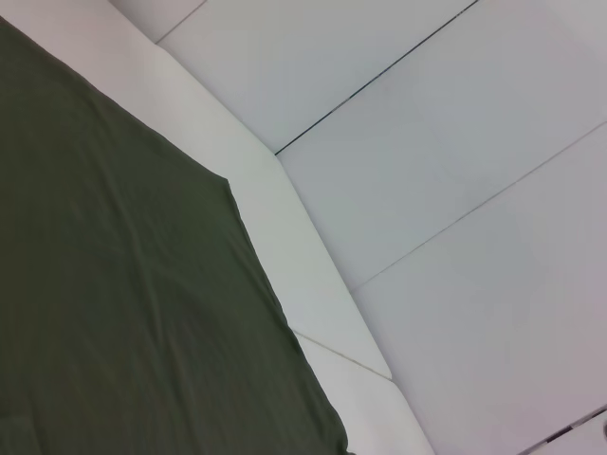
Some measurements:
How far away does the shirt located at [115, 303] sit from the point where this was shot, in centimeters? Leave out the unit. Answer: 41.1
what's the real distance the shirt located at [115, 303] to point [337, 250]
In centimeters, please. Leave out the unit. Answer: 75.7
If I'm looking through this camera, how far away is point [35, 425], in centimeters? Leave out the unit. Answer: 28.8
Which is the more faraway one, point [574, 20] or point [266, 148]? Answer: point [266, 148]
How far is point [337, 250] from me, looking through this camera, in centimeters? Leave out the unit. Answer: 113.8
